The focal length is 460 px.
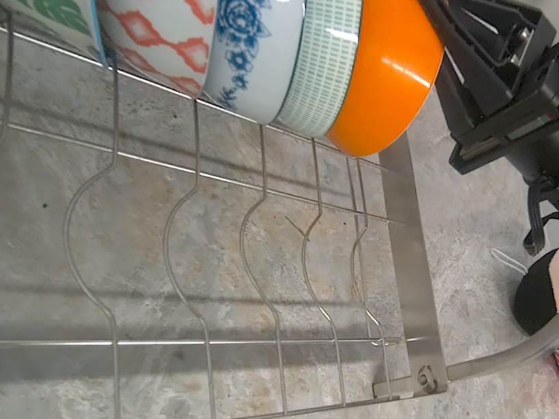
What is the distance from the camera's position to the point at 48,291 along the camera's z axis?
0.243 metres

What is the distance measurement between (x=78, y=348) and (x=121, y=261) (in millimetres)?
45

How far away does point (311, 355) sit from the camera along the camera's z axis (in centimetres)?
30.1

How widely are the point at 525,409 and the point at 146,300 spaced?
37.6 cm

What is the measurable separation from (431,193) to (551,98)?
0.752 feet

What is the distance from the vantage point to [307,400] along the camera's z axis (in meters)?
0.286

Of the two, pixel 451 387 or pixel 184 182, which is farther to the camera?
pixel 451 387

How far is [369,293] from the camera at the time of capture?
1.140 feet

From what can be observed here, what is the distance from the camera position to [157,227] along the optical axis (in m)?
0.281

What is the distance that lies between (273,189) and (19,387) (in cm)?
17.4

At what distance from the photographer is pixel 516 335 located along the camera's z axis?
440 millimetres

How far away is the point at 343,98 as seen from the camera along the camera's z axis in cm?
25.5

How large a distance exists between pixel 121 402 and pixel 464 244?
34.0cm

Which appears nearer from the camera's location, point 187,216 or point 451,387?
point 187,216

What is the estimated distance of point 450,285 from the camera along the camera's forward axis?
407 mm

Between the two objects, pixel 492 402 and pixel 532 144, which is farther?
pixel 492 402

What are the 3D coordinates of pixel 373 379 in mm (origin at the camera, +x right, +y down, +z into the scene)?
(68, 117, 319)

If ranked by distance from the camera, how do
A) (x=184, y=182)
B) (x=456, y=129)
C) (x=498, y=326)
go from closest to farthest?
(x=456, y=129)
(x=184, y=182)
(x=498, y=326)

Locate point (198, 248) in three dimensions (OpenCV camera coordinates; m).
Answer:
(-0.044, 0.023, 0.289)

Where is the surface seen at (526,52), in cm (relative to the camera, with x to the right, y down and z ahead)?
(13.9, -8.4, 24.6)

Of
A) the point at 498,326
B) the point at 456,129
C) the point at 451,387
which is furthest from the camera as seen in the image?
the point at 498,326

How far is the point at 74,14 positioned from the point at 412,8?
0.156 metres

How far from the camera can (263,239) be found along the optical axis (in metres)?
0.315
